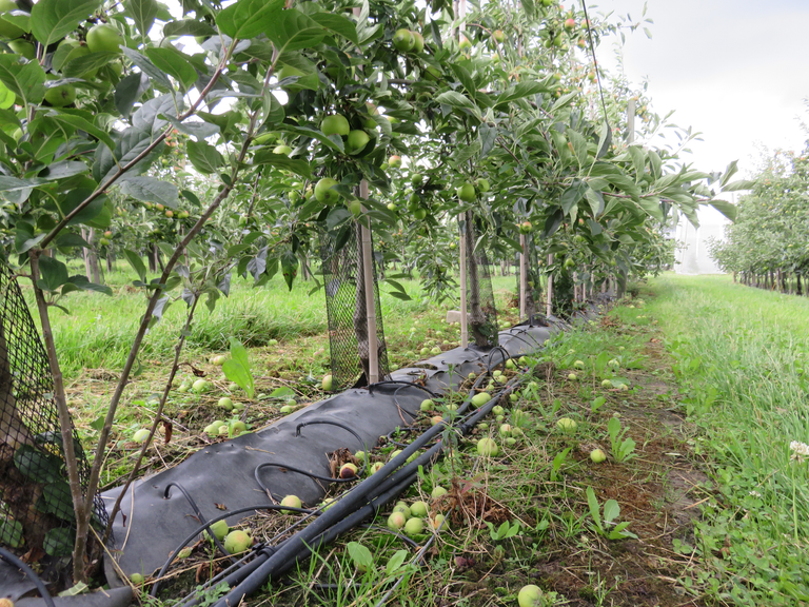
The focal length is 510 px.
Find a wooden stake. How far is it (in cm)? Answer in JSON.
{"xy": [369, 281], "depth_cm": 161.0}
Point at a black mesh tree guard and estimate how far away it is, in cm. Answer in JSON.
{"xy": [350, 309], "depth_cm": 180.3}
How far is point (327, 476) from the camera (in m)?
1.258
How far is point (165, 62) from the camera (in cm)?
62.3
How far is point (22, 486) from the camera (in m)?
0.835
